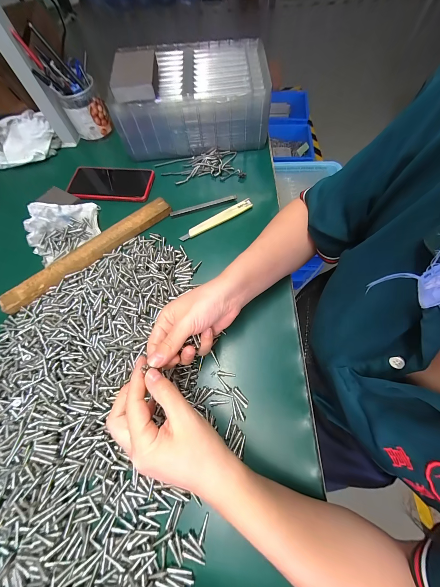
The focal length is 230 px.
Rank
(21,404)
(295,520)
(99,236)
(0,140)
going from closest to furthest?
1. (295,520)
2. (21,404)
3. (99,236)
4. (0,140)

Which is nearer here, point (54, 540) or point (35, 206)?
point (54, 540)

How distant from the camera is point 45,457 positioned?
25.7cm

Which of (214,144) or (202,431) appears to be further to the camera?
(214,144)

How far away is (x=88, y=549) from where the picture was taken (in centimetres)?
23.7

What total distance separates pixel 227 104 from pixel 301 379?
1.455ft

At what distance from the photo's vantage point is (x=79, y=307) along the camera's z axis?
336 mm

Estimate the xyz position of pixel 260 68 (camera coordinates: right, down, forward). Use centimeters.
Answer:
(7.1, -39.4, 40.1)

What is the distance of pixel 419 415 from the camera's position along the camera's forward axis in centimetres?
17.7

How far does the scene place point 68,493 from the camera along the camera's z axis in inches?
10.08

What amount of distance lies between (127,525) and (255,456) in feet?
0.502

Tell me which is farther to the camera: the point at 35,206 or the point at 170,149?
the point at 170,149

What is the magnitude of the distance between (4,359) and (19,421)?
0.319 feet

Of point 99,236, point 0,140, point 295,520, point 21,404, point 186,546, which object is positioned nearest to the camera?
point 295,520

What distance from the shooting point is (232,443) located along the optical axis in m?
0.266

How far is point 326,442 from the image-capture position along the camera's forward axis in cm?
38.5

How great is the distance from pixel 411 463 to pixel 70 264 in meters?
0.477

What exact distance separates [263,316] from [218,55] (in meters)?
0.476

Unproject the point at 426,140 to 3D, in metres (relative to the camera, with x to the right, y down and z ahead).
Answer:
(0.141, -0.104, 0.156)

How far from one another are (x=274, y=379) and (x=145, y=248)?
28.1 centimetres

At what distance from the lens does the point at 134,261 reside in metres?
0.372

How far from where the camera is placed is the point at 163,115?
1.278 feet

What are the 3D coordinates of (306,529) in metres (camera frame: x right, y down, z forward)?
(0.072, 0.196, 0.190)
